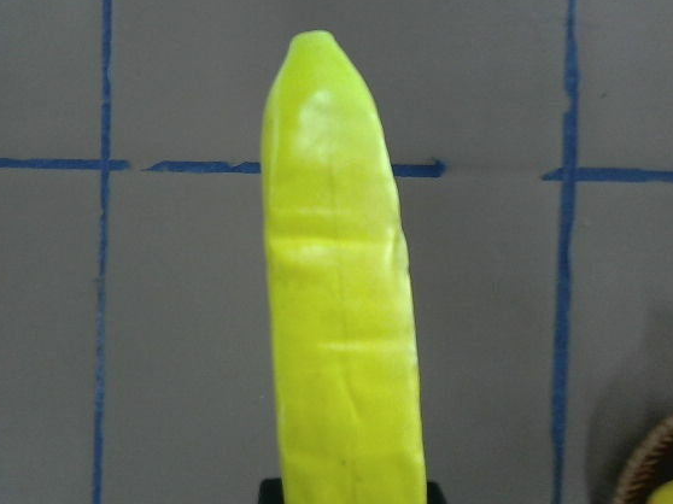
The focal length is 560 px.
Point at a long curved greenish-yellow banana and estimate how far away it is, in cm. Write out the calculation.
Pixel: (337, 251)
Endpoints: (268, 274), (406, 264)
Size in the image = √((406 - 268)² + (274 - 264)²) = 138 px
True size ≈ 3.1 cm
Depth = focal length × true size / size in the image = 560 × 3.1 / 138 = 12.6 cm
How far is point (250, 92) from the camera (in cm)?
48.0
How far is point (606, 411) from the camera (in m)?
0.400
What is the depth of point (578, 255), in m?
0.405
